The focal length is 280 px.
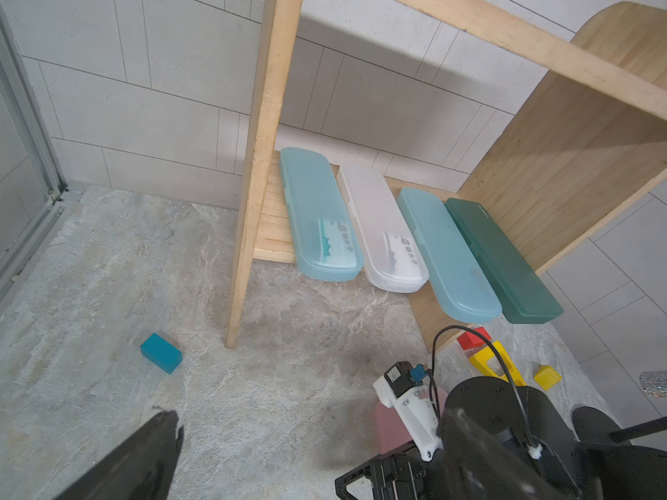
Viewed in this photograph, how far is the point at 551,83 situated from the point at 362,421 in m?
0.507

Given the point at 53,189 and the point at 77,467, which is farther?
the point at 53,189

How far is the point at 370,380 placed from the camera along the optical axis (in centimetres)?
45.8

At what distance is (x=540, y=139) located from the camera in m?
0.411

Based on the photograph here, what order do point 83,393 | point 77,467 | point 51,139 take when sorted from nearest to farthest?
point 77,467 → point 83,393 → point 51,139

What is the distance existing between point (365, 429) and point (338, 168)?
0.360 metres

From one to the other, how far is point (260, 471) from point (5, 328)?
37.6 centimetres

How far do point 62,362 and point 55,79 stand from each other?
41.0 centimetres

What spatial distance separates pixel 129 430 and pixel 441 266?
16.22 inches

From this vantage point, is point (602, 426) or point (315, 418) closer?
point (315, 418)

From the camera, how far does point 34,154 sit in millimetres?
441

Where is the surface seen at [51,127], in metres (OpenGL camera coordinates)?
(-0.495, 0.202, -0.461)

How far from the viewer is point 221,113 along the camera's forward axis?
0.499 metres

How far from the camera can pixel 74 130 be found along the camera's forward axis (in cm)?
47.1

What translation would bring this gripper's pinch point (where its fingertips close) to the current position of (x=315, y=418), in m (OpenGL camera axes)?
(-0.019, -0.171, -0.297)

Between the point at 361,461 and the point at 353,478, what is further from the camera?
the point at 361,461

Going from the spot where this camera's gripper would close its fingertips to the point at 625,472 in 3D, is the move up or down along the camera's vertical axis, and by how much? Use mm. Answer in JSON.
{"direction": "down", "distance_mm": 91}

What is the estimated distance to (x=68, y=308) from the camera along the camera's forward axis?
1.204 ft

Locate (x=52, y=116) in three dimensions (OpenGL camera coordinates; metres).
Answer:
(-0.479, 0.215, -0.448)

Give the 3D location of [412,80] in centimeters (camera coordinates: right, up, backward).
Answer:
(13.7, 27.9, -52.2)

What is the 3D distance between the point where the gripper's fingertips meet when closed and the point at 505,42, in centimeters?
23.6

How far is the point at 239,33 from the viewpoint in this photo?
42.7 centimetres

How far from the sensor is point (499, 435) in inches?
8.28

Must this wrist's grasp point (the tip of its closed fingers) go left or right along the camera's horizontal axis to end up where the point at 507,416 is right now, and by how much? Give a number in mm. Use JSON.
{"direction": "right", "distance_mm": 137}

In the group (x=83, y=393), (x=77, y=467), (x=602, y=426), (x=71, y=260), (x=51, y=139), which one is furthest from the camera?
(x=602, y=426)

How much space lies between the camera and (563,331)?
2.529 feet

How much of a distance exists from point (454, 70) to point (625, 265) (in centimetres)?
57.0
